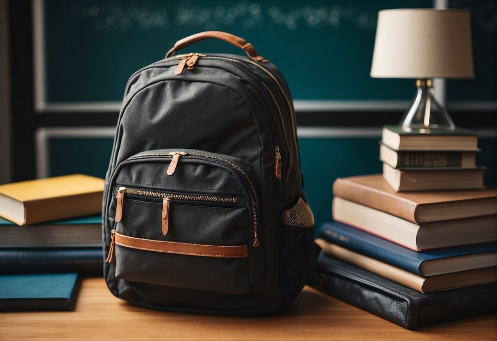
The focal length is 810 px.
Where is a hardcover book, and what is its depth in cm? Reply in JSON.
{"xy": [433, 178], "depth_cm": 142.6}
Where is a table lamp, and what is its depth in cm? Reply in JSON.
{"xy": [423, 58], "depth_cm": 148.5}
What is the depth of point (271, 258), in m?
1.306
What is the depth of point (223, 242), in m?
1.283
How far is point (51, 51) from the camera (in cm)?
180.3
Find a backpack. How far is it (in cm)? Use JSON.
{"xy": [207, 186], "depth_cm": 128.9}
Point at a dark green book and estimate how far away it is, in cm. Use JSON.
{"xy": [430, 139], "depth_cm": 143.7}
